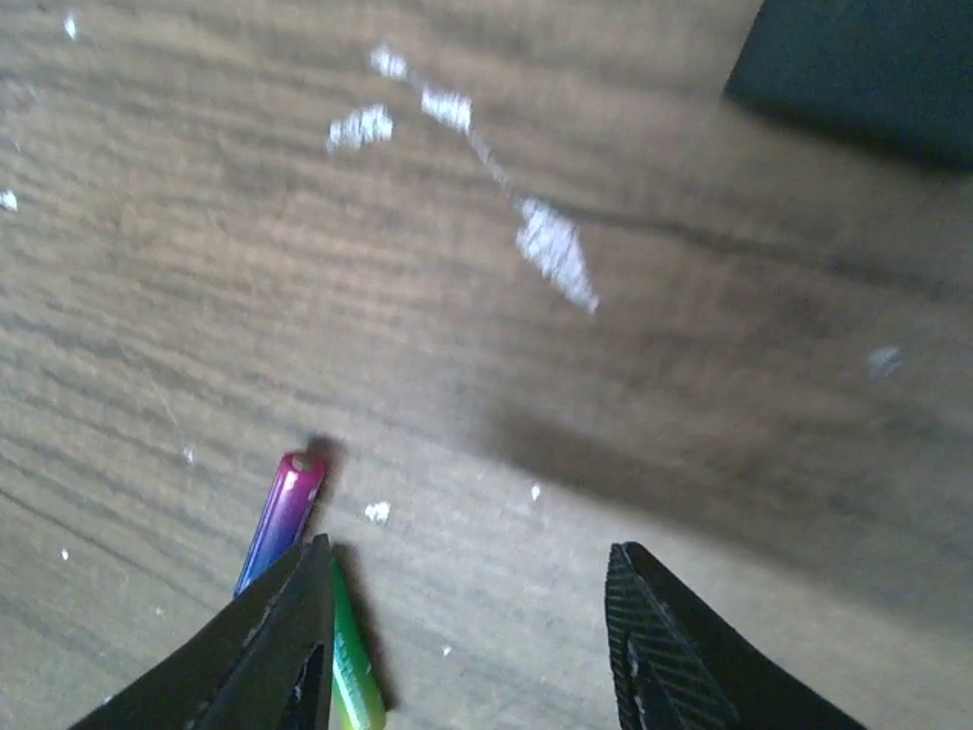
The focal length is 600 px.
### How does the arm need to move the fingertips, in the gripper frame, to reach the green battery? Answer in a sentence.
In the end effector's own frame, reaching the green battery takes a move of 31 mm to the left, 59 mm down and 20 mm forward.

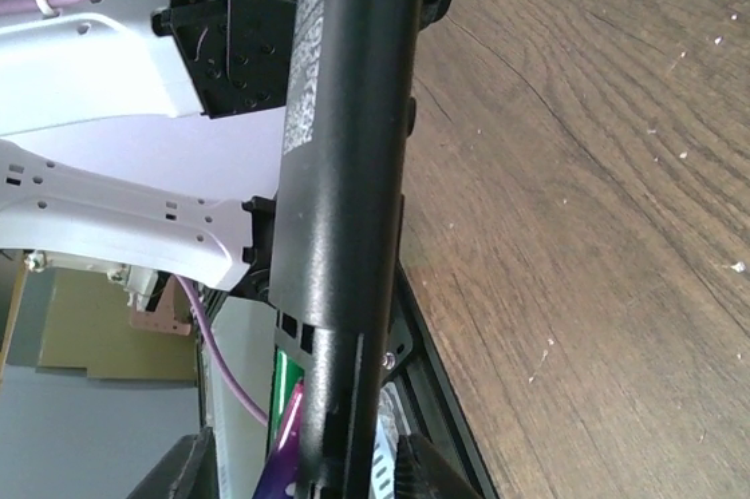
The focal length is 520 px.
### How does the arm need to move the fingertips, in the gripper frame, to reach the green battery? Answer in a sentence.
In the end effector's own frame, reaching the green battery takes a move of 8 mm to the left, 18 mm up and 4 mm forward.

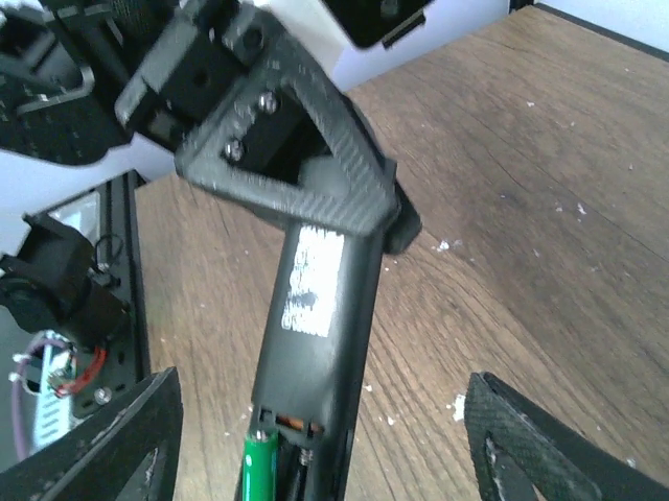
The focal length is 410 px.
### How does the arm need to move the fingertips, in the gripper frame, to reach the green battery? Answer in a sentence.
In the end effector's own frame, reaching the green battery takes a move of 22 mm to the left, 31 mm down and 11 mm forward.

